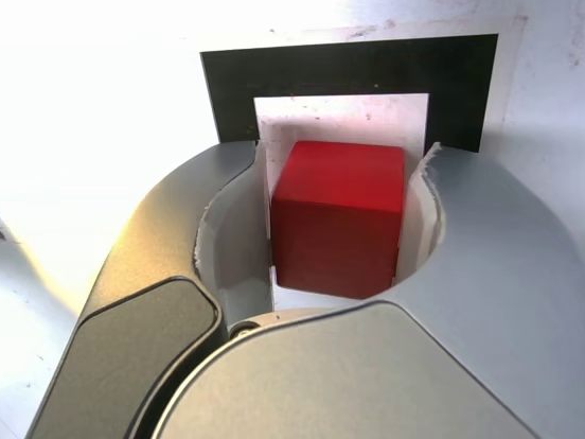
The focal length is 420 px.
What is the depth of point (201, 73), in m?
0.156
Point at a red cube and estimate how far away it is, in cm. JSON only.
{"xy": [338, 195], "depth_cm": 12.5}
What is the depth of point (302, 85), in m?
0.148
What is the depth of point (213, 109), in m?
0.164
